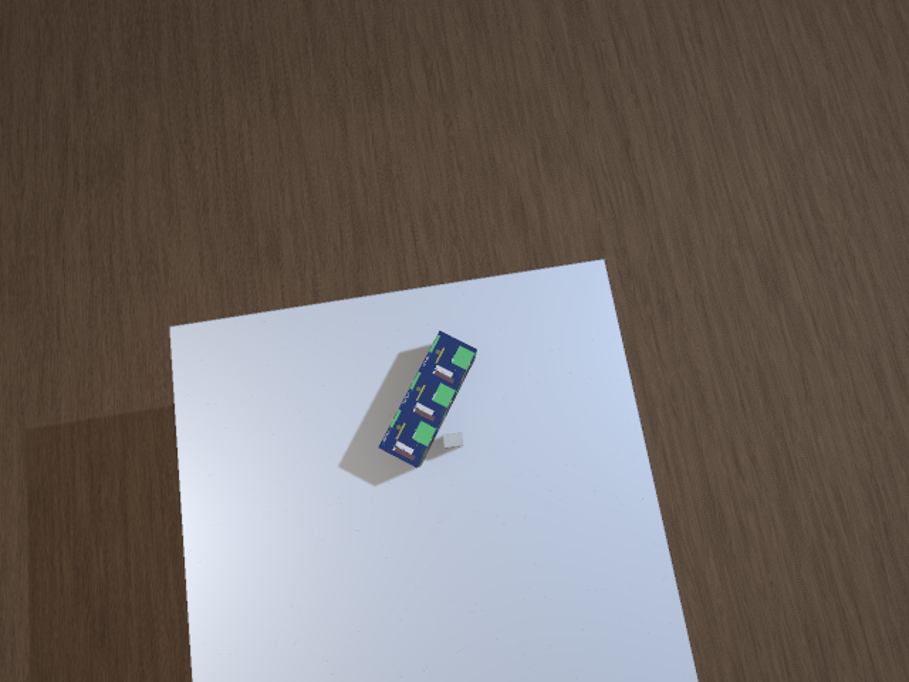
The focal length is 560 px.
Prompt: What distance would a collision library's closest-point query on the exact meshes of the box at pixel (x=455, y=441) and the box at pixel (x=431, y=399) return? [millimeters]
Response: Around 10mm

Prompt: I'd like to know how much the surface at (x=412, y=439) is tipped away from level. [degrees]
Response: Around 0°

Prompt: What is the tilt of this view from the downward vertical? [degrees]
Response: Around 11°

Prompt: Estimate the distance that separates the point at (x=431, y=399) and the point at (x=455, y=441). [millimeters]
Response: Around 68mm

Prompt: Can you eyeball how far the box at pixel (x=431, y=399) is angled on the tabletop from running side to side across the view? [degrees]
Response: Around 63°

